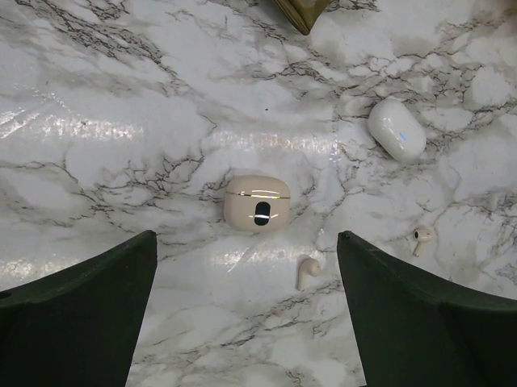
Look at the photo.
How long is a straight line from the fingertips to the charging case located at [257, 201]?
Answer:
around 0.095 m
